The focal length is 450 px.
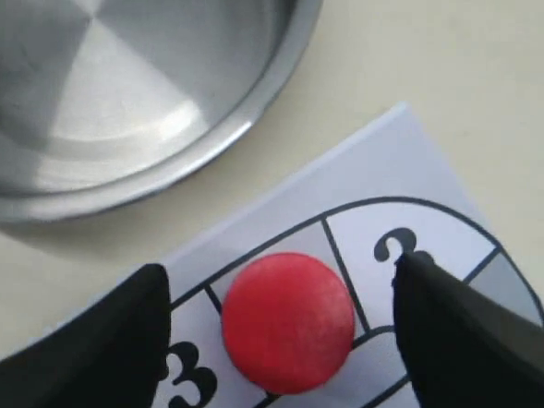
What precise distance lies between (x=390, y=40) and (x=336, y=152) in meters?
0.055

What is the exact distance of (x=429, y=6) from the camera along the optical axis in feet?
0.633

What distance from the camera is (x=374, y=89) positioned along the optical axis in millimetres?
185

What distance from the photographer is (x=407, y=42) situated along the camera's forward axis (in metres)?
0.190

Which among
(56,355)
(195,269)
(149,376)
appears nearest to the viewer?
(56,355)

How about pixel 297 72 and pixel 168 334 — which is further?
pixel 297 72

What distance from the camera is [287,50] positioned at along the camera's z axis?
0.454 feet

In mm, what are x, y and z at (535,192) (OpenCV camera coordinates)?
(102, -5, 180)

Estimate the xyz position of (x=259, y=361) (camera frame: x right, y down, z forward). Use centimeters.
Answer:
(-0.3, 3.9, 11.4)

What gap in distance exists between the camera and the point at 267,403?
0.165 meters

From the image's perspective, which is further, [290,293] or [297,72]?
[297,72]

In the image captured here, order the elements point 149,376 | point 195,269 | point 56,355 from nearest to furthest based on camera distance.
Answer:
point 56,355 < point 149,376 < point 195,269

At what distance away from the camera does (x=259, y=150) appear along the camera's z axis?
179mm

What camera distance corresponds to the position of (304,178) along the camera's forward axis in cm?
17.8

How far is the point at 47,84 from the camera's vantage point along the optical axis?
179 mm

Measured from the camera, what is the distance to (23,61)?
179mm

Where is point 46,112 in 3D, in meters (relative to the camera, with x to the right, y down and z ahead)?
(-0.088, -0.036, 0.177)

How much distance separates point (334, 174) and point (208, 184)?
50mm

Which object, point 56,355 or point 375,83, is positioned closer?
point 56,355

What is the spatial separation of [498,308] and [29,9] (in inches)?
7.76

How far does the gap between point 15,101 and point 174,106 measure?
0.062m

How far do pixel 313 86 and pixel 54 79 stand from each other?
0.104 metres

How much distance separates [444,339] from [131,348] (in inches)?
2.42
